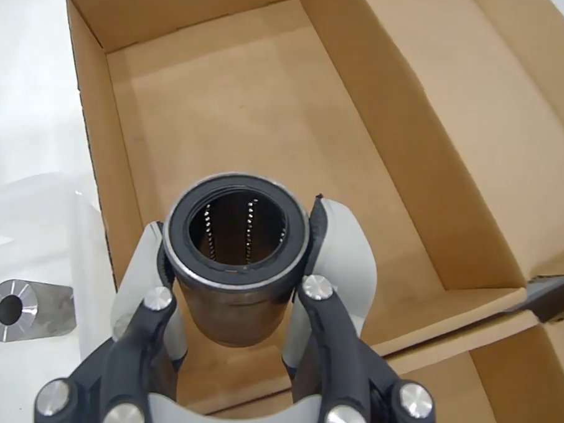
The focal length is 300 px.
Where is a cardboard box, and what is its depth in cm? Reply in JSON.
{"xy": [273, 53], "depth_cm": 27.3}
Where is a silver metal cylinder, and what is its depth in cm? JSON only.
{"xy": [18, 310], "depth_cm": 17.8}
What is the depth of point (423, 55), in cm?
19.6
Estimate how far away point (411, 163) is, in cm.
20.7
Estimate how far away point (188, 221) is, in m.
0.110
